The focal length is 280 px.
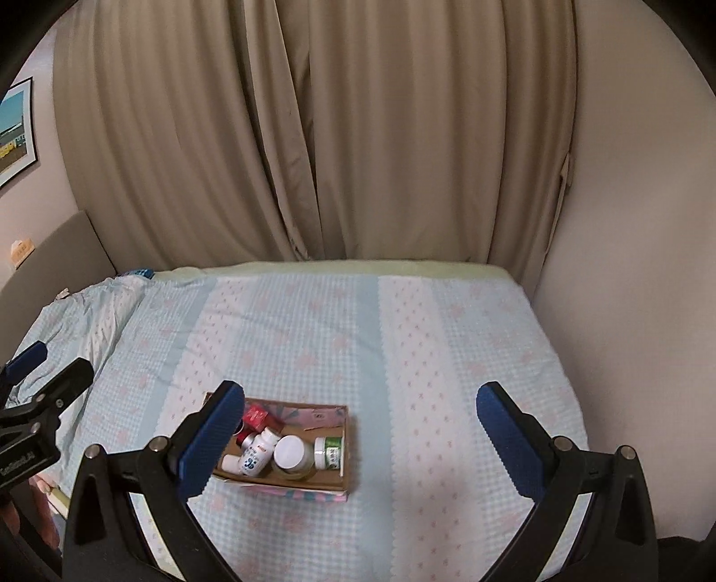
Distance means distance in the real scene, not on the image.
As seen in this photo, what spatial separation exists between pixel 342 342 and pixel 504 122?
84.9 centimetres

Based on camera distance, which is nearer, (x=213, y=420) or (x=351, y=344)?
(x=213, y=420)

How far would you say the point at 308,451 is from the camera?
0.455 meters

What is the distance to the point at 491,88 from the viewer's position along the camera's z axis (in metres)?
0.565

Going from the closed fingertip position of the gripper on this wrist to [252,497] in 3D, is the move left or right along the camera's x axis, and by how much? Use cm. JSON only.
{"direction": "left", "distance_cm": 22.0}

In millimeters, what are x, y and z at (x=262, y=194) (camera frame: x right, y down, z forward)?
(-330, -380, 848)

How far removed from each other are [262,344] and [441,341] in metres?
0.495

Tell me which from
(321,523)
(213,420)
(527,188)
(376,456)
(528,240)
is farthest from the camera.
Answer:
(528,240)

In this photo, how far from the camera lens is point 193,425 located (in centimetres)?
7.3

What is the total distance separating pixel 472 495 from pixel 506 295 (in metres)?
0.654

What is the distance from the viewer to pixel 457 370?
655mm

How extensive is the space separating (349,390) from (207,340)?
46.4 cm

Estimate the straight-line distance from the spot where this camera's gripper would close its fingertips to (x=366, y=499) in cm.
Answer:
46.8

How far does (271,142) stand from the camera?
0.718 m

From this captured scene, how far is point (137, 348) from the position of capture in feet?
2.341

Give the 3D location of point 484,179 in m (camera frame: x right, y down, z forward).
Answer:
(0.430, -0.427, 0.794)

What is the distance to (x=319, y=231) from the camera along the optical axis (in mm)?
1047

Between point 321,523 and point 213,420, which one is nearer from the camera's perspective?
point 213,420

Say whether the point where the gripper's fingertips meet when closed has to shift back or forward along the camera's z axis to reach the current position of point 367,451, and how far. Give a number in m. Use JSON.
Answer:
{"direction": "forward", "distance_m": 0.394}

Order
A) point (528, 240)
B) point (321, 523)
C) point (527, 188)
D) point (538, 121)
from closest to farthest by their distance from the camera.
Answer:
point (321, 523), point (538, 121), point (527, 188), point (528, 240)

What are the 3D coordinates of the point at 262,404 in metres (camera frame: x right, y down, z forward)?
(-0.198, 0.204, 0.517)

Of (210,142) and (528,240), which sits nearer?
(210,142)

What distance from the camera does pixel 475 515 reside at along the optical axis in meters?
0.390

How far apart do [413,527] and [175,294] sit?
1074 mm

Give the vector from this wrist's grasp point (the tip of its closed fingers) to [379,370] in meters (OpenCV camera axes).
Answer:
(0.051, 0.127, 0.544)

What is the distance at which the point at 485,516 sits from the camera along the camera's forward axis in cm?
38.3

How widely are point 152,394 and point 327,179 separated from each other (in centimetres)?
88.3
